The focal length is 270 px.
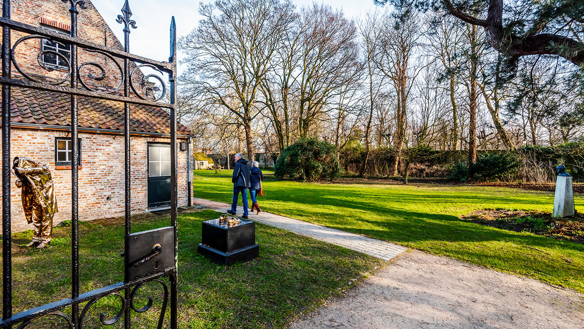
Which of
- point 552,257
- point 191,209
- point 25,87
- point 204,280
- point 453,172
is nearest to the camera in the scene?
point 25,87

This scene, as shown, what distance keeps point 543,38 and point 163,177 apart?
11.4 m

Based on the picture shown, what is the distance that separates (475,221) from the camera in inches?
333

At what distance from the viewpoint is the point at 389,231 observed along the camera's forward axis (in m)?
7.31

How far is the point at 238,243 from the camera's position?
4.86m

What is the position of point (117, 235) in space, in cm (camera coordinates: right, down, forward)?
(-404, 166, 637)

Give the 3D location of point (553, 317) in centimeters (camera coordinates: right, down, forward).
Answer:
(327, 192, 344)

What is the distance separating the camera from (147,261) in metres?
1.99

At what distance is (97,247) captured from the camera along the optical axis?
18.2 ft

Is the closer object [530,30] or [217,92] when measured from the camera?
[530,30]

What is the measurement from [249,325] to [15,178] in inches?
289

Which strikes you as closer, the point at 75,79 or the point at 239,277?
the point at 75,79

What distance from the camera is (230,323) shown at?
3.13 metres

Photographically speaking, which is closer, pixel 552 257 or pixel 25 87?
pixel 25 87

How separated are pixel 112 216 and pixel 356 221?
7.43m

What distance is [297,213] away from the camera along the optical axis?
9.37 meters

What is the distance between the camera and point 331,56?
75.8 ft

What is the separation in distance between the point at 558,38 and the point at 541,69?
1.52 m

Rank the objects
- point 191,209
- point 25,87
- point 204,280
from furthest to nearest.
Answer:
point 191,209, point 204,280, point 25,87

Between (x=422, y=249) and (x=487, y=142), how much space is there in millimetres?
17718

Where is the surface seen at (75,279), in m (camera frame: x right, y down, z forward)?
(-1.31, 0.70, 1.66)

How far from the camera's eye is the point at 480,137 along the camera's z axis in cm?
1962

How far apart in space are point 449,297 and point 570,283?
2256mm
